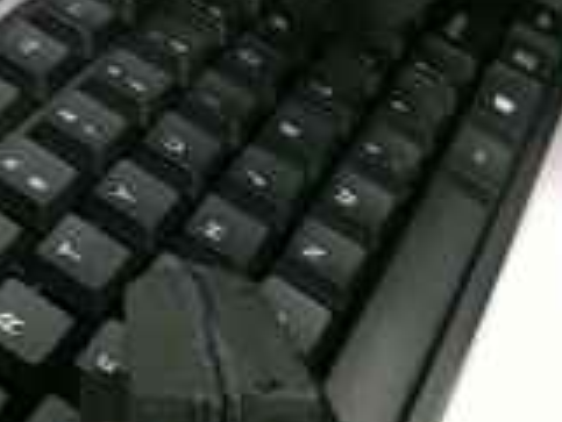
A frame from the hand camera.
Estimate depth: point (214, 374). Its depth is about 0.076 m.
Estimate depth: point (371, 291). Its depth is about 0.161 m.
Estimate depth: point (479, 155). Its depth is about 0.200 m.
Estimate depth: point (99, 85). Its depth is about 0.169 m.
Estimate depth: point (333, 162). Its depth is about 0.185 m.
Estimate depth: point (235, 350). Its depth is about 0.080 m.
